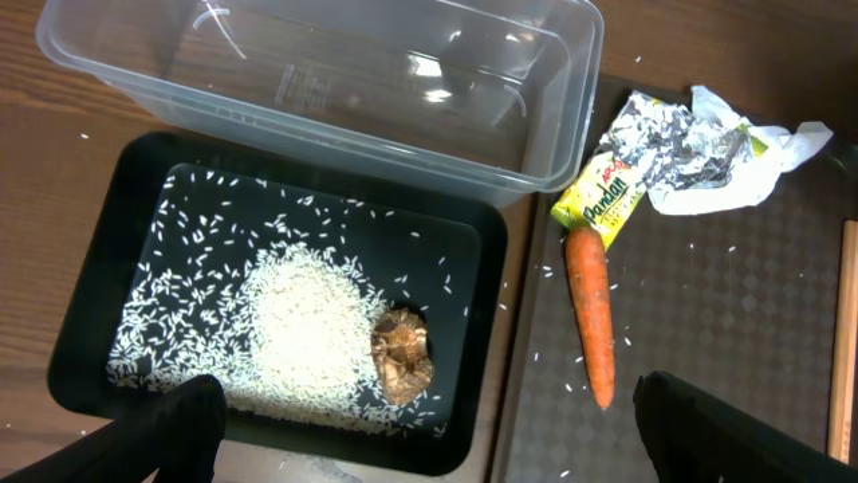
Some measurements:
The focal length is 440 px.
If every pixel's y were replaced by height minus y, which side would the carrot near (585, 248) land on, right or left?
Answer:
Right.
Would panning the wrist camera slightly left bring the carrot near (585, 248) nearer the image centre?
Answer:
No.
